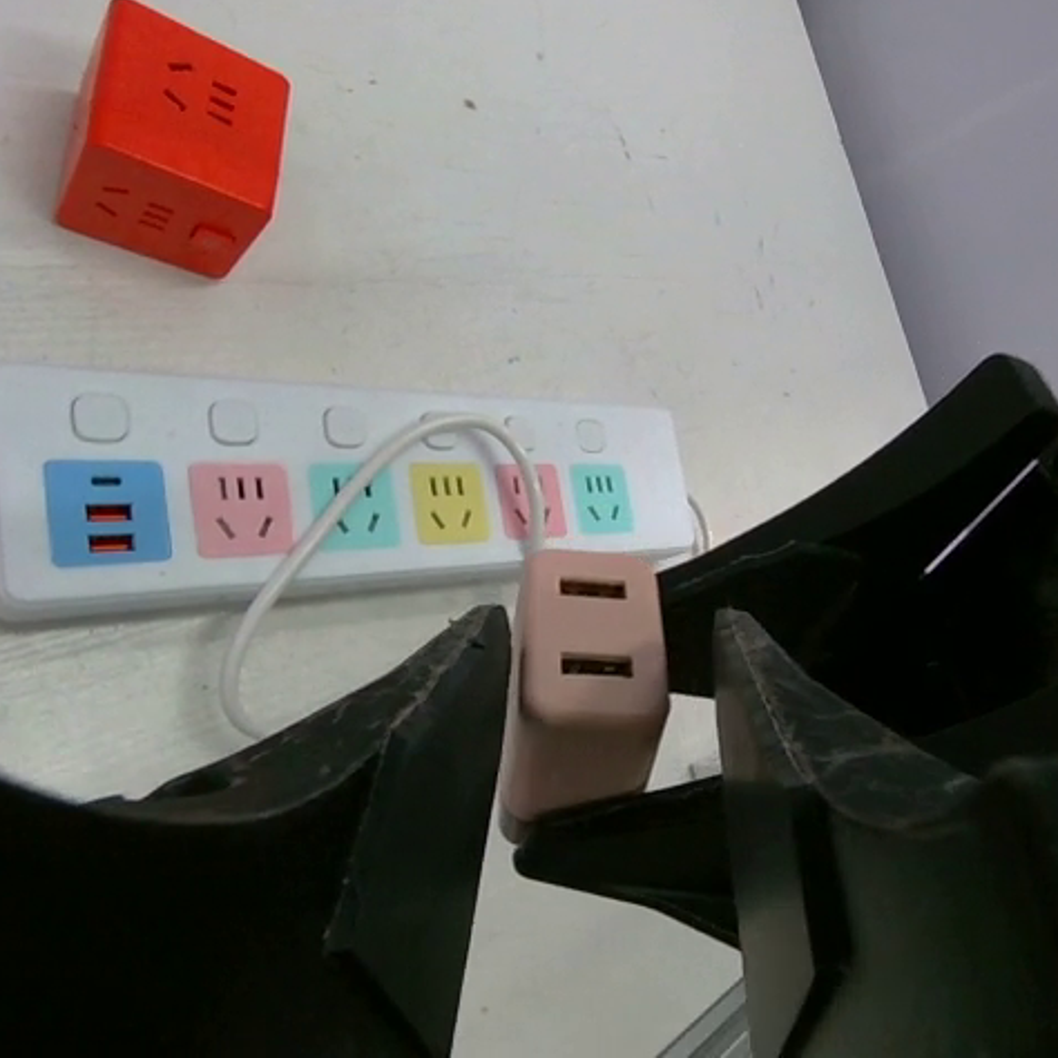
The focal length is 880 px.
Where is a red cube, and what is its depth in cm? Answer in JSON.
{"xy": [168, 139], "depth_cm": 28.6}
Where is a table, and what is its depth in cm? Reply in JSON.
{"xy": [570, 188], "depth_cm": 49.7}
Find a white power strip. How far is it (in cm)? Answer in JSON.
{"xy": [157, 572], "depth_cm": 28.4}
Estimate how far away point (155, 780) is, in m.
0.30
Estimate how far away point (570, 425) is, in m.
0.42
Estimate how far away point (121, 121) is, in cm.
27.7
